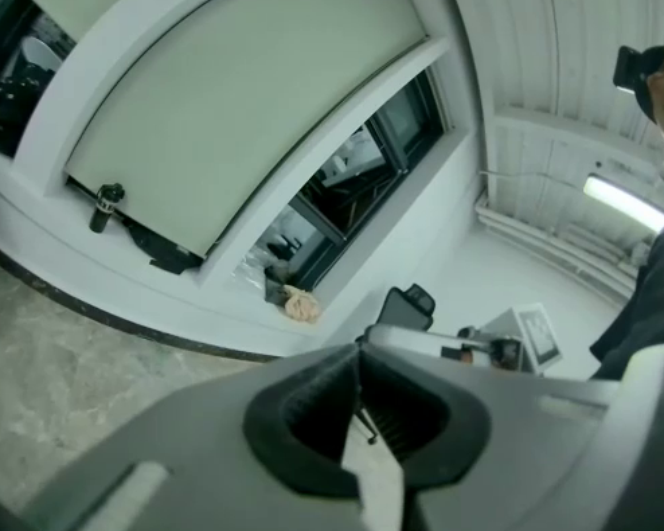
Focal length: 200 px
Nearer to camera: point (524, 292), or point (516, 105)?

point (516, 105)

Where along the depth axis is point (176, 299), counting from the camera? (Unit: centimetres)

78.2

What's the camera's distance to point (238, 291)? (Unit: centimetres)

106.5

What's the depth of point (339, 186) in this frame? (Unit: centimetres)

176.7

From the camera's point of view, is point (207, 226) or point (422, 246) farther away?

point (422, 246)

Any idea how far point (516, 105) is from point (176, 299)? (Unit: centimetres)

252.1

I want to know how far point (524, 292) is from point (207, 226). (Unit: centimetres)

284.0

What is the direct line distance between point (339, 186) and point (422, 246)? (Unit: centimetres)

95.1

